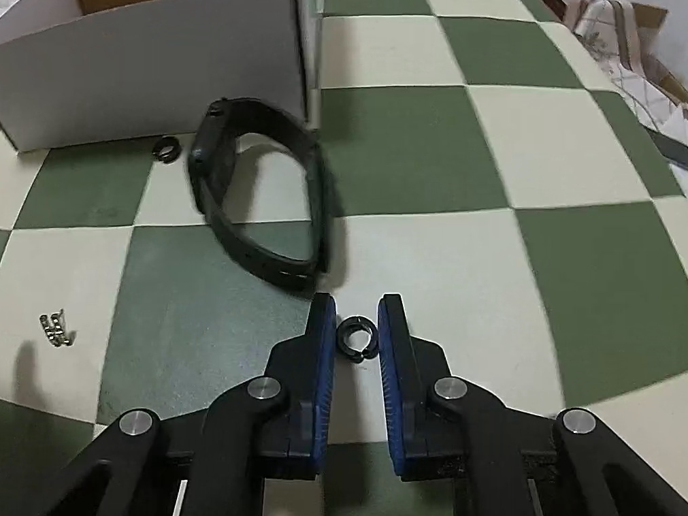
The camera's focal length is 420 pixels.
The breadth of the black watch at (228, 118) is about 4.6 cm.
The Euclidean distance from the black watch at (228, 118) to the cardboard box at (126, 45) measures 5.6 cm.
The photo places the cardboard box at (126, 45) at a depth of 14.1 cm.
